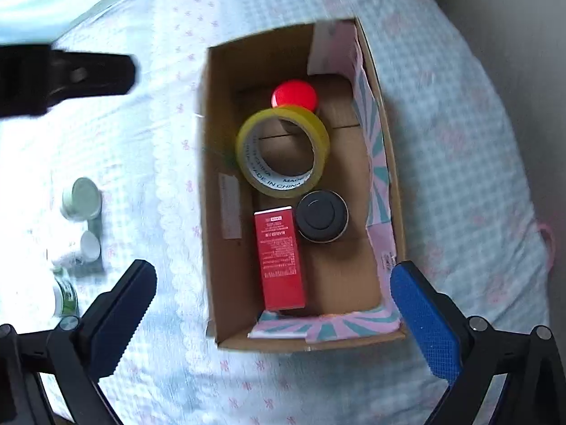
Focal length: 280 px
<question>For this image, determine the depth of the yellow tape roll. I need it in centimetres.</question>
<answer>30.3 centimetres</answer>
<question>The yellow tape roll — how wide is it in reality (centimetres)?</question>
<answer>9.5 centimetres</answer>
